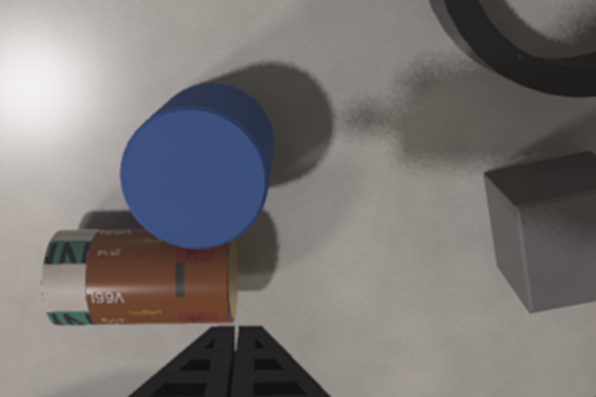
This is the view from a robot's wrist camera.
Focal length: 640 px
Input: How much should the claw move across and up or down to aim at pixel <62, 161>? Use metres. Round it. Leave out the unit. Use signs: + is right and up.
Output: -0.07, 0.01
Input: Is the block left or right of the gripper, and by how much? Use metres. Round it. Leave out the unit. Count right as positive.
Output: 0.09
Input: Side offset from my fingertips to the battery? Use metres. Round it. Leave out the unit. Positive means right.
Output: -0.04
Input: Lateral offset direction of the cylinder at <199, 167> relative to the TCP: left or right?
Output: left
Input: Identify whether the roll of tape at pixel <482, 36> is left or right of the gripper in the image.
Output: right
